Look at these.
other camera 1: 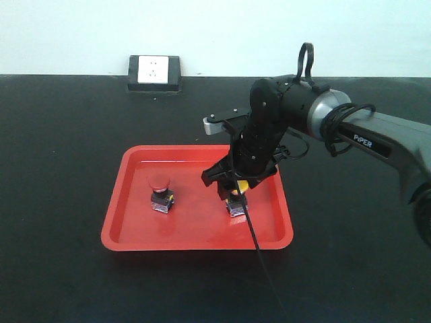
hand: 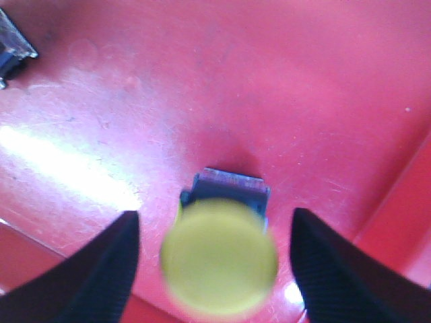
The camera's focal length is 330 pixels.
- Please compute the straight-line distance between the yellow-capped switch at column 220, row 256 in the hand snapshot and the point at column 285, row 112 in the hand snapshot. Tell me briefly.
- About 93 millimeters.
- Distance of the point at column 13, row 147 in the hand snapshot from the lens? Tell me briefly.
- Maybe 188 millimeters.
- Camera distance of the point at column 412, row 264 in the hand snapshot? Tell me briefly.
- Roughly 151 millimeters.
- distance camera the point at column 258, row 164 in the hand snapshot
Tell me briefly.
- 180 millimeters.
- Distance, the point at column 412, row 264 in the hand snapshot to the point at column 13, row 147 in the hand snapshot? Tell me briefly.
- Close to 212 millimeters.
